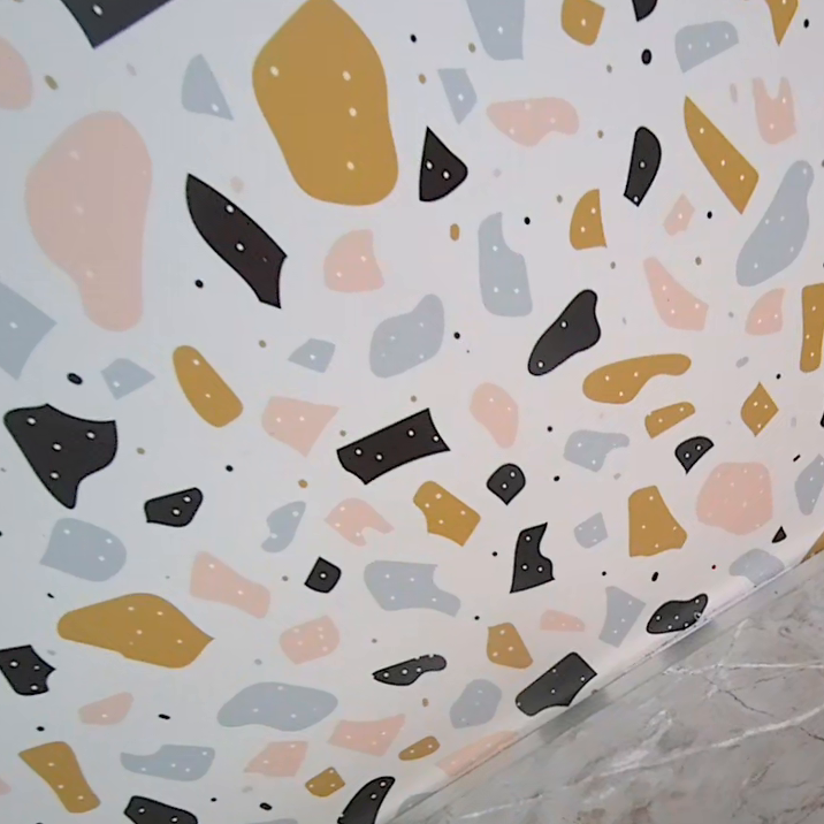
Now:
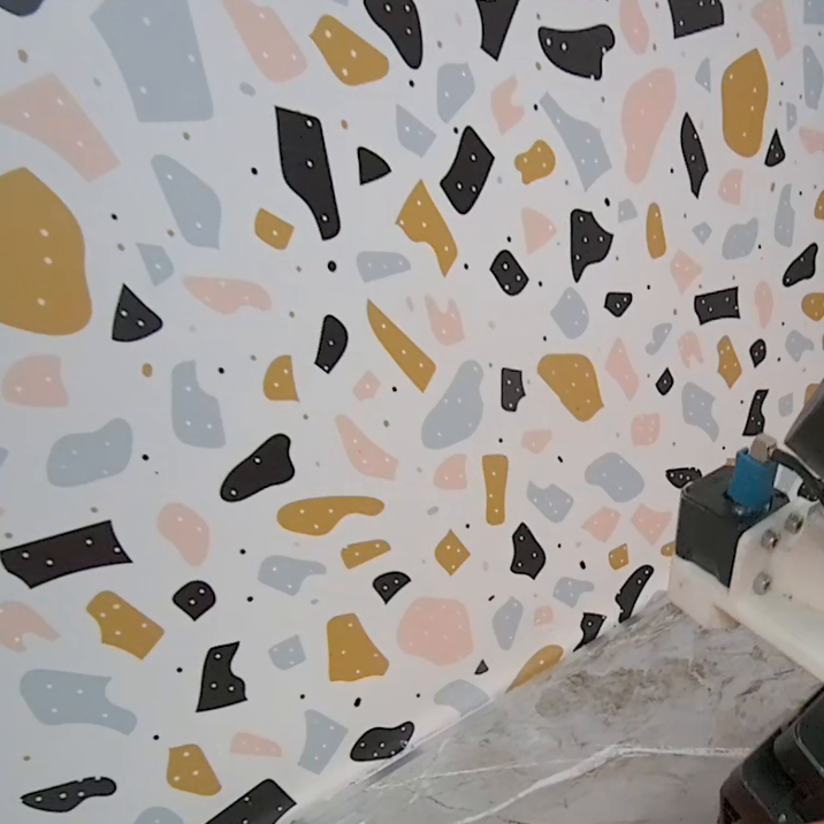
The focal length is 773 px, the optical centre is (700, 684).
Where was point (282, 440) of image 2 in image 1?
[588, 296]
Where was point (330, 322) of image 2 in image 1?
[642, 137]
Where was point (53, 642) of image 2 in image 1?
[387, 534]
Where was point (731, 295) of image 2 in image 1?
out of view
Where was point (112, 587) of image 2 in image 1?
[433, 477]
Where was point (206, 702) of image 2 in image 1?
[518, 583]
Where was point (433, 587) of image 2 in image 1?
[736, 450]
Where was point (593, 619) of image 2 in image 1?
out of view
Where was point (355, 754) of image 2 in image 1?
[650, 627]
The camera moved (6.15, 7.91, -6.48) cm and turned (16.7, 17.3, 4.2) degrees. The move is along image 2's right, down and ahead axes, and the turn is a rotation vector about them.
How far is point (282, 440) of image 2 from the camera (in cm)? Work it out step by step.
Match in image 1: (588, 296)
Lens distortion: small, but non-square pixels can throw off triangulation
Estimated depth ≈ 47.6 cm
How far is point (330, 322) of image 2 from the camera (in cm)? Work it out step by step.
Match in image 1: (642, 137)
Lens distortion: small, but non-square pixels can throw off triangulation
Estimated depth ≈ 47.1 cm
